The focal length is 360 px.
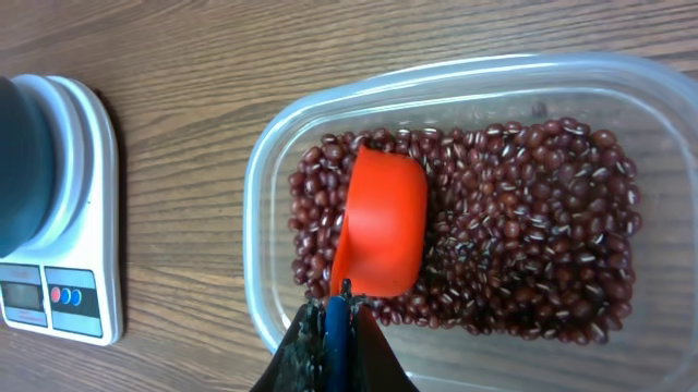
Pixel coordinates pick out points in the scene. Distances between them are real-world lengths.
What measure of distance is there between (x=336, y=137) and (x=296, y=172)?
24mm

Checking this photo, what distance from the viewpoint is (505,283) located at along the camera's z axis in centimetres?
15.6

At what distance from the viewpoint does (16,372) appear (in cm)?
34.7

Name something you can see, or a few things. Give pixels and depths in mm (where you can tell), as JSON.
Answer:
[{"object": "clear container", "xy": [257, 186]}, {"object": "scoop", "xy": [378, 231], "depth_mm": 132}, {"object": "beans", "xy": [525, 228], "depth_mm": 152}]

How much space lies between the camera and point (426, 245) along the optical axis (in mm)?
165

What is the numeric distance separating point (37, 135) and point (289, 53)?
7.38 inches

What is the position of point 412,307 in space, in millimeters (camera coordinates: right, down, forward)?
(31, 53, 165)

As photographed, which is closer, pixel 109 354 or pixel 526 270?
pixel 526 270

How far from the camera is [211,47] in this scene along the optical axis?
10.09 inches

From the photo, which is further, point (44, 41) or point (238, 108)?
point (44, 41)

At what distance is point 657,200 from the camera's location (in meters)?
0.15

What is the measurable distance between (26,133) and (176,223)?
0.11 m

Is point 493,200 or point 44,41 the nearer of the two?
point 493,200

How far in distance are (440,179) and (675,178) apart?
0.321 feet

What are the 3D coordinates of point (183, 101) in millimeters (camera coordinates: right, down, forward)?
(-122, -70, 266)

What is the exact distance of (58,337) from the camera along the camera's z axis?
32.3 centimetres

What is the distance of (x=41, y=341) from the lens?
332 millimetres

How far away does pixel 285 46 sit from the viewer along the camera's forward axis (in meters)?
0.23
